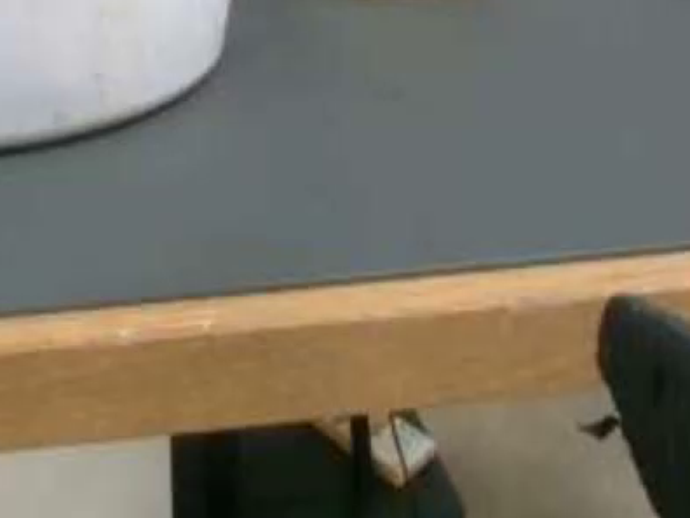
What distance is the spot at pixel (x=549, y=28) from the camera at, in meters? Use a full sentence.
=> Measured from the camera, the spot at pixel (x=549, y=28) is 0.426 m away.
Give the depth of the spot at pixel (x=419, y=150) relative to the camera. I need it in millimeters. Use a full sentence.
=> Along the camera's viewing axis, the spot at pixel (x=419, y=150) is 312 mm out.
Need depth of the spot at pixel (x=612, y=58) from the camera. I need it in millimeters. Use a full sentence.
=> Along the camera's viewing axis, the spot at pixel (x=612, y=58) is 399 mm out.
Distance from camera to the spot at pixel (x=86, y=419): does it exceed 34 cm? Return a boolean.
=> False
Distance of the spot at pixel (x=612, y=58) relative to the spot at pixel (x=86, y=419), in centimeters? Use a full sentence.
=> The vector from the spot at pixel (x=86, y=419) to the spot at pixel (x=612, y=58) has a length of 27.0 cm.
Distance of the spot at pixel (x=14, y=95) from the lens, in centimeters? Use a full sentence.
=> The distance from the camera to the spot at pixel (x=14, y=95) is 27.6 cm.
